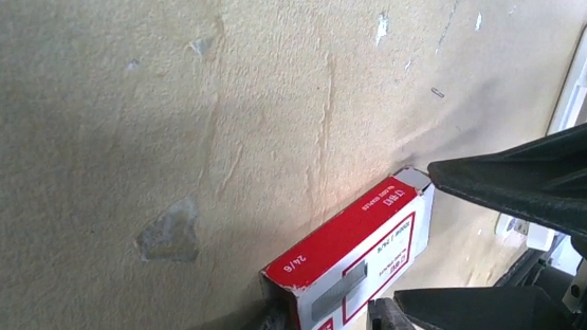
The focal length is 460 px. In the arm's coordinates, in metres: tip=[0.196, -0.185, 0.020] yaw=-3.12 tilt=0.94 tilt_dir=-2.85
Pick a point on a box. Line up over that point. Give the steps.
Box: at (343, 264)
Where the gripper would land: (329, 306)
Error right in the image ≈ 0.007 m
Error up in the image ≈ 0.013 m
Image right, in the arm's axes = (cos(yaw), sin(yaw)) = (cos(-3.12), sin(-3.12)) = (-1.000, -0.022)
Image up, in the arm's axes = (-sin(yaw), cos(yaw)) = (0.022, -1.000)
Move = error right × image right + error up × image up = 0.007 × (-1.000, -0.022) + 0.013 × (0.022, -1.000) = (-0.007, -0.013) m
New position = tip + move = (0.196, -0.185) + (-0.007, -0.013) = (0.189, -0.198) m
Length of the move = √((-0.007)² + (-0.013)²) = 0.015 m
Already lined up (within 0.02 m)? 0.015 < 0.02, so yes
